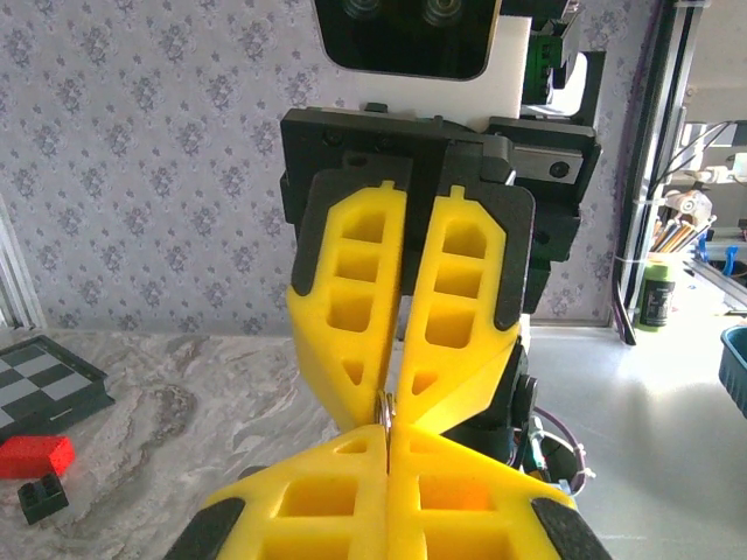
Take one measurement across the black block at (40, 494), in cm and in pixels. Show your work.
Physical size ~ 3.5 cm
Opposite edges: (34, 482), (50, 514)
Size in pixels = sqrt((50 - 34)**2 + (514 - 482)**2) = 36 px
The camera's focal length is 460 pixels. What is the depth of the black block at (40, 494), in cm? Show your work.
Distance = focal length * physical size / size in pixels = 460 * 3.5 / 36 = 44.7 cm
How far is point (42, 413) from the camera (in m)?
0.50
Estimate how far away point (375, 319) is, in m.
0.11
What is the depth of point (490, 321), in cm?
10.8
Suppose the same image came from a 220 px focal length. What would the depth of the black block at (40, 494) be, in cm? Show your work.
Distance = focal length * physical size / size in pixels = 220 * 3.5 / 36 = 21.4 cm
